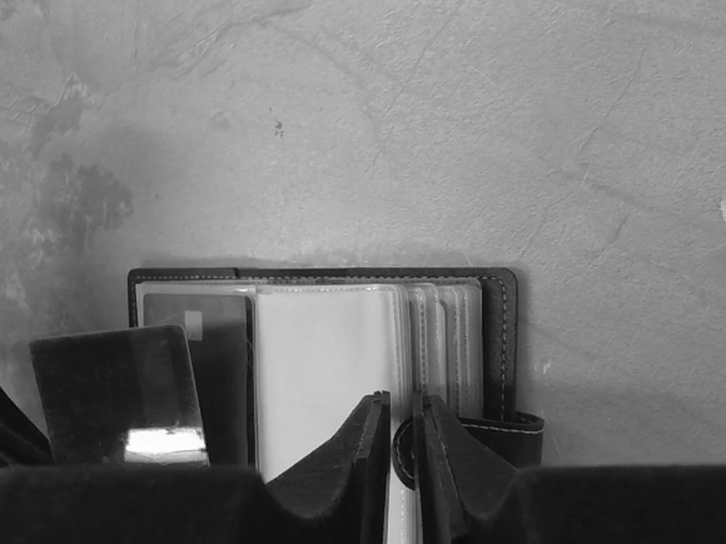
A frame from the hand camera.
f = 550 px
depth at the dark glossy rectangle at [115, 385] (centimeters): 18.3
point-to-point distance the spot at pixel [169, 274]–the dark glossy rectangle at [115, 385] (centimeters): 5.4
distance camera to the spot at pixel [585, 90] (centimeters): 14.9
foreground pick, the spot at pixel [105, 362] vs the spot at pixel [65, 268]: spot at pixel [105, 362]
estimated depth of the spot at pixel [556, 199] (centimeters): 15.3
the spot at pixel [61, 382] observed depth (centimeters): 18.5
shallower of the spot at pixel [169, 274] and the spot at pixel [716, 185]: spot at pixel [716, 185]
